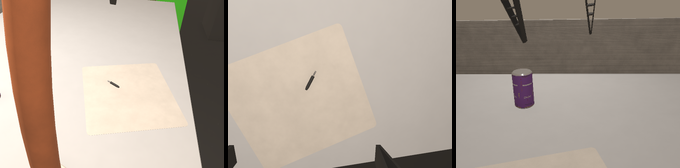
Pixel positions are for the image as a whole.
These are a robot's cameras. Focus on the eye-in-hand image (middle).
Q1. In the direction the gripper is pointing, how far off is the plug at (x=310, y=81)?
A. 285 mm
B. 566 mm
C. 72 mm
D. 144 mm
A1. A

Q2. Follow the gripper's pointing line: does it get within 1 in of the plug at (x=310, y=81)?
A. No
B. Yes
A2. A

